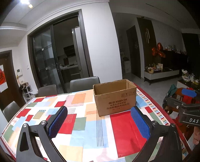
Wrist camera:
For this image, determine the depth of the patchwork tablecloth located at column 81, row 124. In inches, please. about 15.3 in
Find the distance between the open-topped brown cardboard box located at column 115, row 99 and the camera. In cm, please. about 39.0 cm
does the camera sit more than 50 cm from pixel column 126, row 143 no
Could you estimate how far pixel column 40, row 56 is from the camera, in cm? about 139.8 cm
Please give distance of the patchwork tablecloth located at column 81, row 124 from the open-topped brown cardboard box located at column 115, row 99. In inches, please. about 9.3 in
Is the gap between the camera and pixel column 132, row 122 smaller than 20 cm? no
